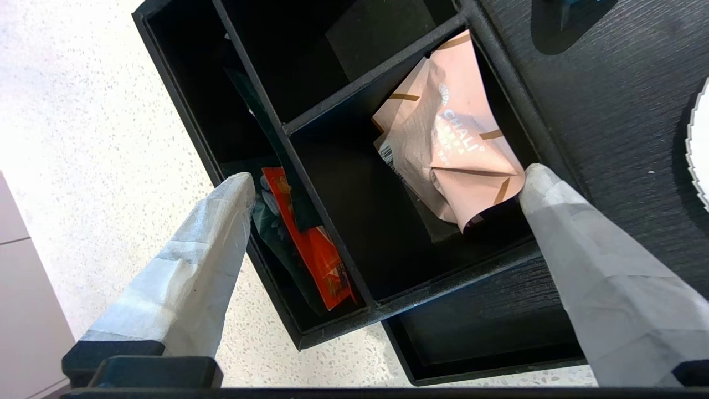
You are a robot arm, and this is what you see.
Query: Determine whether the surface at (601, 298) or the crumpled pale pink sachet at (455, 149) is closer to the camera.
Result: the surface at (601, 298)
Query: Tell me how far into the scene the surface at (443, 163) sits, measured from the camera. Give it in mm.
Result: approximately 133 millimeters
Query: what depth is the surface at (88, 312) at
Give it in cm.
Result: approximately 50.2 centimeters
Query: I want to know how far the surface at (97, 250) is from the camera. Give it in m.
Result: approximately 0.443 meters
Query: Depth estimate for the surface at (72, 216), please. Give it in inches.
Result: approximately 17.9 inches
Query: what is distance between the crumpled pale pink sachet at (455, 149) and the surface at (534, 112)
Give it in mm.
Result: approximately 28 millimeters
